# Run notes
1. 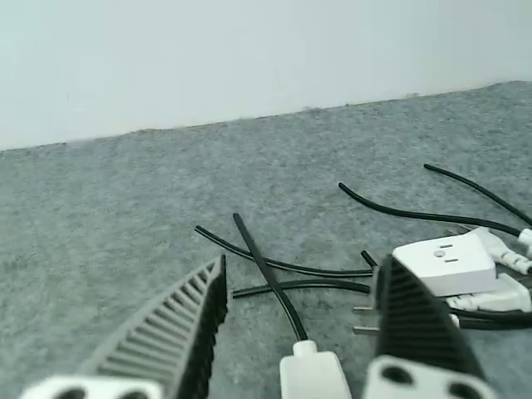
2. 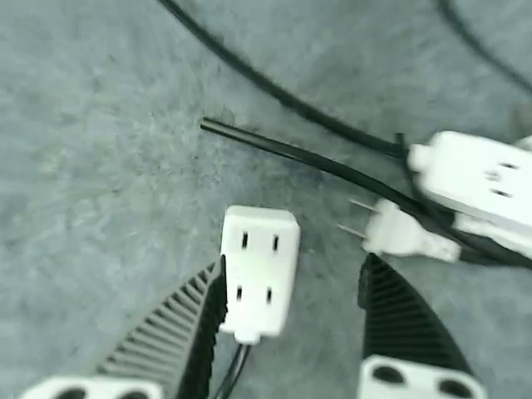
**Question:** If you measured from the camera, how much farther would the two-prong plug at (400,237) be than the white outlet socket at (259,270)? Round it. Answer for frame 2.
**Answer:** 2 cm

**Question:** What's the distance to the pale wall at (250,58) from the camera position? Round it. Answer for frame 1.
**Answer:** 39 cm

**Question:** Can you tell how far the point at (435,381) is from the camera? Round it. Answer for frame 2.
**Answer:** 7 cm

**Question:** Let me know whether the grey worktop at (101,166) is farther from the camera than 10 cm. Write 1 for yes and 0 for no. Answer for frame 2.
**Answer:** 1

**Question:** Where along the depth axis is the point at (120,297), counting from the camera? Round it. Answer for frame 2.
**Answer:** 17 cm

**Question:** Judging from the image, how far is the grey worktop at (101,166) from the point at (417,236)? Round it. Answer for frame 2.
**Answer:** 15 cm

